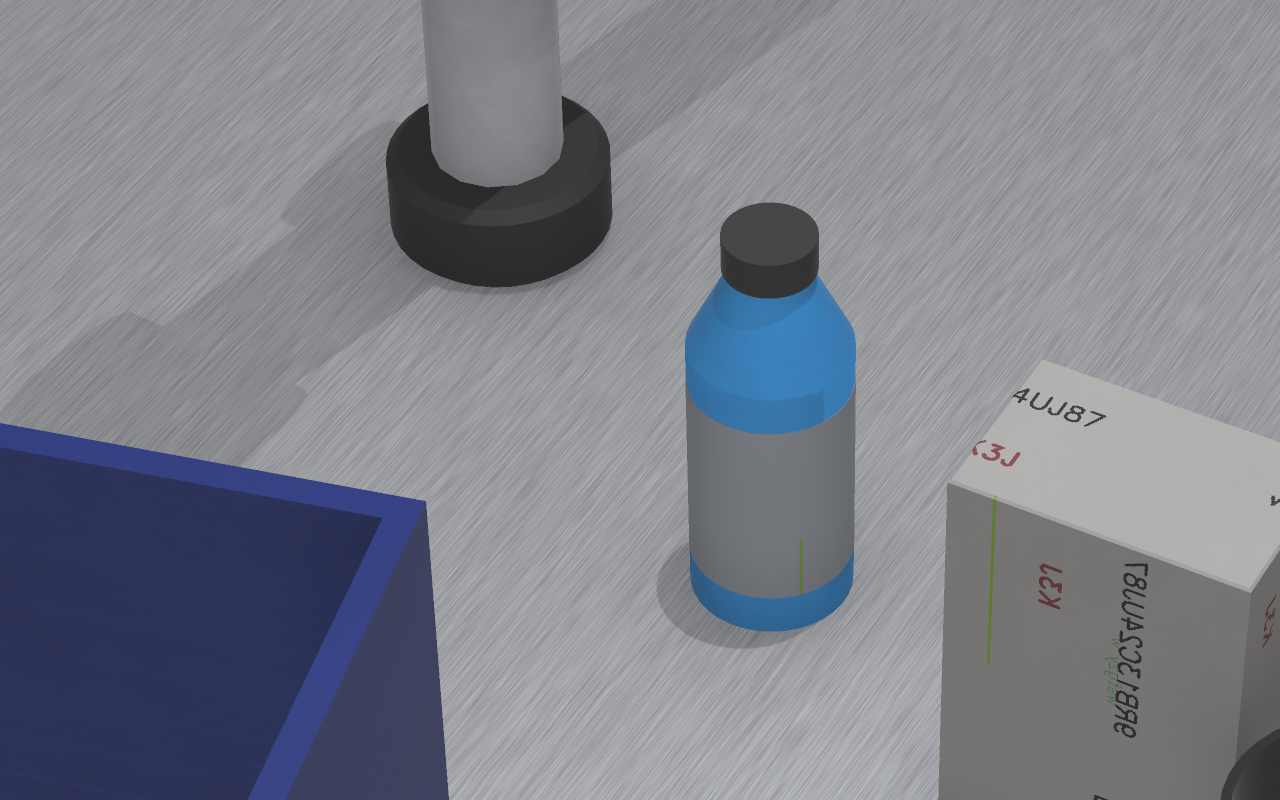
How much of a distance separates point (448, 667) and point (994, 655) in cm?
20.8

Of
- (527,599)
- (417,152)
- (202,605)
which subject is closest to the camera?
(202,605)

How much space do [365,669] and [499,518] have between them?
1.132 ft

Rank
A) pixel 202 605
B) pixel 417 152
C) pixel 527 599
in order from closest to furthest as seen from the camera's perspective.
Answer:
1. pixel 202 605
2. pixel 527 599
3. pixel 417 152

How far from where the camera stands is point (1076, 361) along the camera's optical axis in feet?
5.051

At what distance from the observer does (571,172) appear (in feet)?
5.140

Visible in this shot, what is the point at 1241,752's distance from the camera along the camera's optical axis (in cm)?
128.8

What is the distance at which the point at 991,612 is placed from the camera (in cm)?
130.0

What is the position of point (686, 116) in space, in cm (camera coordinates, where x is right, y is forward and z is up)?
(1.7, 164.4, 10.3)

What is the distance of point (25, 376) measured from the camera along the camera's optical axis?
1547mm

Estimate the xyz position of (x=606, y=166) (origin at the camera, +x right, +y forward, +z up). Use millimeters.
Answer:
(-12, 1574, 81)

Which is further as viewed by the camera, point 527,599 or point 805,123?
point 805,123

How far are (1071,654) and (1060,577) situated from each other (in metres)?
0.029

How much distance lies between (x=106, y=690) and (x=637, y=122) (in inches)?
18.07

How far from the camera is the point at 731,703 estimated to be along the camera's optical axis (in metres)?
1.423

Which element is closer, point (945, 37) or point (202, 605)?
point (202, 605)

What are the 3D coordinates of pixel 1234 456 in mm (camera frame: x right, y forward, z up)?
(168, 1280, -16)

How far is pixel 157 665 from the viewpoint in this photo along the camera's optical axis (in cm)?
123.4

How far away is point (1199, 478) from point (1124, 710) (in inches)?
2.87

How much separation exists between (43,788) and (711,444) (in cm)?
24.5

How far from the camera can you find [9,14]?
1.700 meters

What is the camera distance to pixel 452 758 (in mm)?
1408
